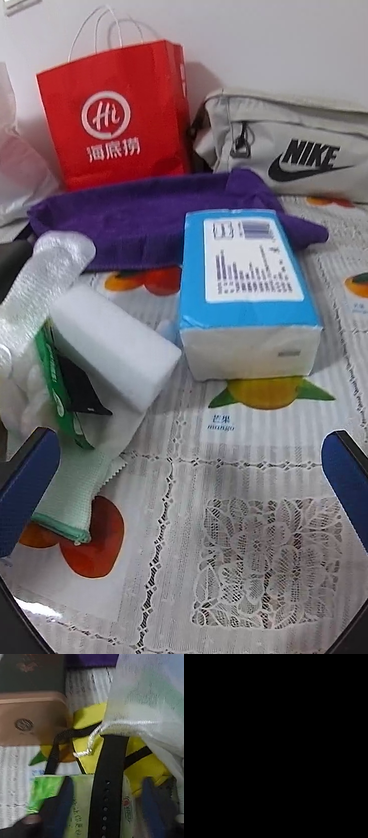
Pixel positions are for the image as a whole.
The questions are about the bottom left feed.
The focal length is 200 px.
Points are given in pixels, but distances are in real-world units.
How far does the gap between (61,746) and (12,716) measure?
6.0 centimetres

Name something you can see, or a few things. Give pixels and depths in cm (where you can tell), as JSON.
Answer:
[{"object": "black strap", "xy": [103, 810], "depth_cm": 12.2}, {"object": "sheer mesh bag", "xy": [152, 682]}, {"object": "dark tin box", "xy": [27, 688], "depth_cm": 15.9}, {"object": "green tissue pack", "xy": [75, 813]}, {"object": "yellow pouch", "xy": [88, 720], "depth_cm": 19.6}]

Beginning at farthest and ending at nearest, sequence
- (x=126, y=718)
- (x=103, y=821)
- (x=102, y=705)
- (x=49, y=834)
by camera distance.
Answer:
(x=102, y=705) > (x=126, y=718) > (x=103, y=821) > (x=49, y=834)

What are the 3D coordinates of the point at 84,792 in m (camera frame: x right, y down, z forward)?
(-0.006, 0.033, 0.139)

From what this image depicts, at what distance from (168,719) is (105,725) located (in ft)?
0.176

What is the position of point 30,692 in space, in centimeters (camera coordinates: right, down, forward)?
(-5.2, -4.4, 15.7)

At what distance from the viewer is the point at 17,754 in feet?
0.633

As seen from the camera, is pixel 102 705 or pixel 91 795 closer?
pixel 91 795

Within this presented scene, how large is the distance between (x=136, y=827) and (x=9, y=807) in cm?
11.3

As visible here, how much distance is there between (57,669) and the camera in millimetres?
178

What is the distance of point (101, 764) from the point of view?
142 millimetres

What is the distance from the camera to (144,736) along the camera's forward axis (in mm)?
156

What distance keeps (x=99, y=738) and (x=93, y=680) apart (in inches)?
4.80

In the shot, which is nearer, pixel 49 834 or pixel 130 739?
pixel 49 834

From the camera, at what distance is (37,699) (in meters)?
0.154

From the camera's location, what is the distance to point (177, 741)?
0.153m

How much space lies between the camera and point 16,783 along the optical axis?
175mm

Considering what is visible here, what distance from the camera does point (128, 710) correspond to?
0.539 ft
